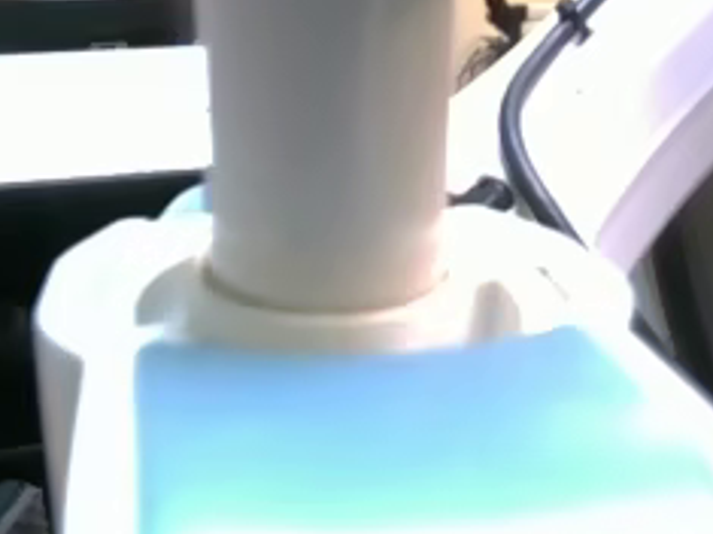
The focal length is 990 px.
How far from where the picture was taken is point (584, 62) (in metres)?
0.280

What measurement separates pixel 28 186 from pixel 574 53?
0.212 m

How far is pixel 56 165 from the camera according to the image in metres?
0.103

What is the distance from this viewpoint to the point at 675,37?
0.885 ft

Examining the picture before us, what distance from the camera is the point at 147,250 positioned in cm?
10.0

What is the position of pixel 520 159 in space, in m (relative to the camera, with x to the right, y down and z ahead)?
(0.043, -0.029, 0.265)

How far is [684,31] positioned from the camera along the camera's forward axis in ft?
0.884

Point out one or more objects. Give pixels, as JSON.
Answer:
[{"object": "pipette", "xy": [326, 83]}]

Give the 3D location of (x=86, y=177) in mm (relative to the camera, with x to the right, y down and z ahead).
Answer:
(-29, -10, 102)

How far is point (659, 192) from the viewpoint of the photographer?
272 millimetres

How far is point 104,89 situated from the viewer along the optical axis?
110 mm

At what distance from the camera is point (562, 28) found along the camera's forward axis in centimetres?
28.9
